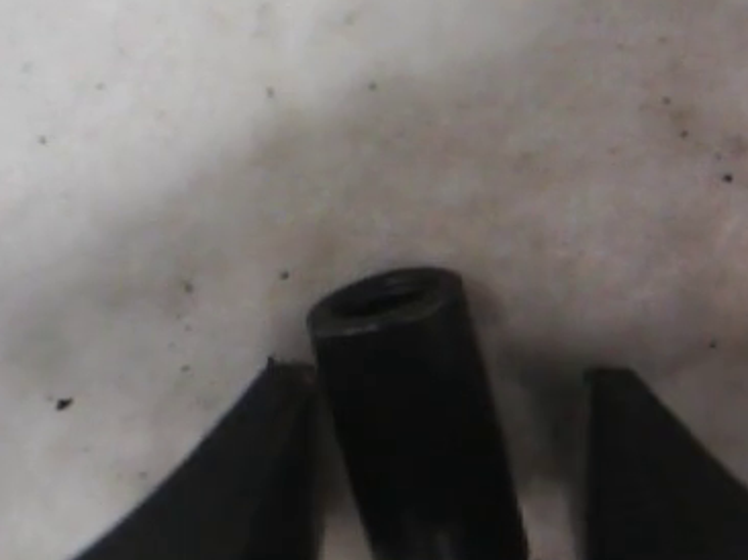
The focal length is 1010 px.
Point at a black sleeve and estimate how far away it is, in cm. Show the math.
Pixel: (413, 442)
Opposite edges: (344, 463), (500, 421)
Size in pixels = sqrt((500 - 344)**2 + (463 - 421)**2) = 162 px
True size ~ 1.7 cm
Distance from the camera = focal length * true size / size in pixels = 1010 * 1.7 / 162 = 10.6 cm
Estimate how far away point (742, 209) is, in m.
0.118
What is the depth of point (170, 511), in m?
0.082
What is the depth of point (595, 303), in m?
0.119
